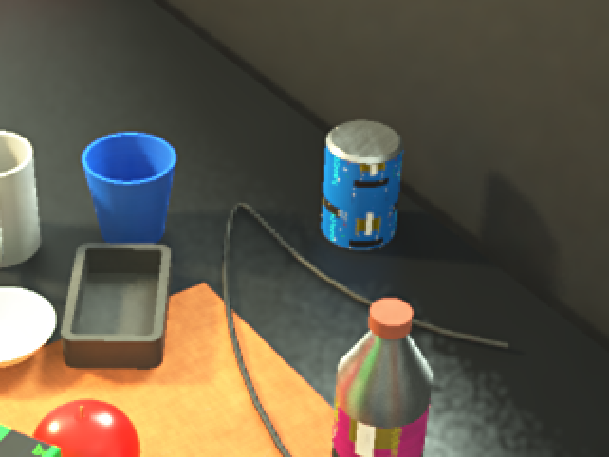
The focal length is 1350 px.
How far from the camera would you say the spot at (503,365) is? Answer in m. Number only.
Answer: 1.20
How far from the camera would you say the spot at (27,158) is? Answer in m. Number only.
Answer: 1.26
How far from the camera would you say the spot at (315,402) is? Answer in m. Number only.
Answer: 1.15
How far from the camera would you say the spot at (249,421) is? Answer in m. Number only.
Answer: 1.13
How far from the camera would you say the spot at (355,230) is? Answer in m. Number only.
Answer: 1.31
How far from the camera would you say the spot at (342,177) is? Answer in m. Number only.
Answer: 1.28
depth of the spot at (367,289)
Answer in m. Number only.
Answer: 1.28
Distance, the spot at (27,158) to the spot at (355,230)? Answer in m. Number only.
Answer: 0.32
